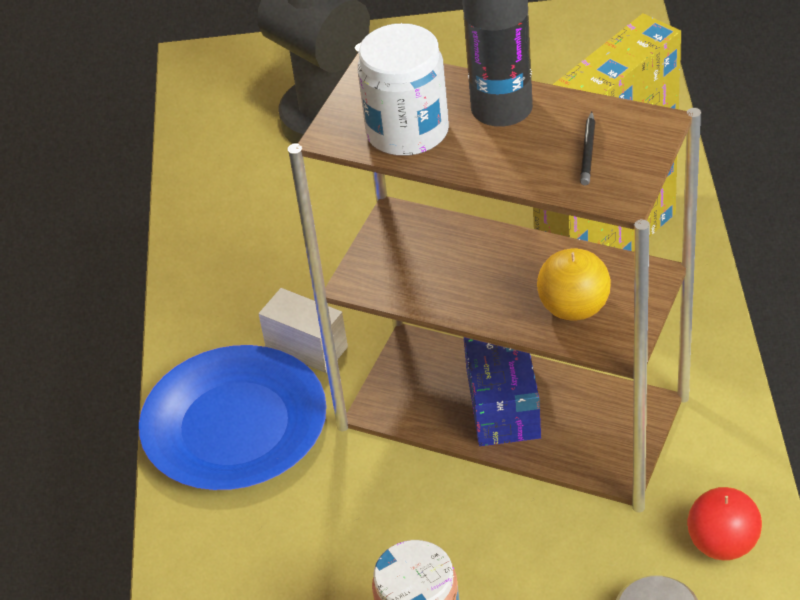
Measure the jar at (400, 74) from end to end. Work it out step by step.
Real span ≈ 12.2 cm
Edge pixels: (395, 24), (409, 154)
Span in pixels = √((409 − 395)² + (154 − 24)²) = 131 px
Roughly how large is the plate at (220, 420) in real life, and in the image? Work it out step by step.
Real span ≈ 21.1 cm
Edge pixels: (141, 442), (323, 392)
Span in pixels = √((323 − 141)² + (442 − 392)²) = 189 px
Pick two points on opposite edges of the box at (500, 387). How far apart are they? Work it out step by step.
Real span ≈ 7.0 cm
Edge pixels: (470, 392), (535, 383)
Span in pixels = √((535 − 470)² + (392 − 383)²) = 66 px
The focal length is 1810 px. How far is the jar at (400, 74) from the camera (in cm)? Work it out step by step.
Depth = focal length × real span / span in pixels = 1810 × 12.2 / 131 = 168.6 cm
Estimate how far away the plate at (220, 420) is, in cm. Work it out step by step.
Depth = focal length × real span / span in pixels = 1810 × 21.1 / 189 = 202.1 cm
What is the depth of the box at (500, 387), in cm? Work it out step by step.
Depth = focal length × real span / span in pixels = 1810 × 7.0 / 66 = 192.0 cm
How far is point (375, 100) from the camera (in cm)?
166.3
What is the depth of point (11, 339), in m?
3.140
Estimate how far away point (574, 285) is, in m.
1.773
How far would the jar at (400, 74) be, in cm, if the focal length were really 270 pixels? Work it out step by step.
Depth = focal length × real span / span in pixels = 270 × 12.2 / 131 = 25.1 cm
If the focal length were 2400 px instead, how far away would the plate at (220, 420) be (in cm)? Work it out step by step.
Depth = focal length × real span / span in pixels = 2400 × 21.1 / 189 = 267.9 cm
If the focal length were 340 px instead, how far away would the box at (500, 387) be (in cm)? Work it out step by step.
Depth = focal length × real span / span in pixels = 340 × 7.0 / 66 = 36.1 cm
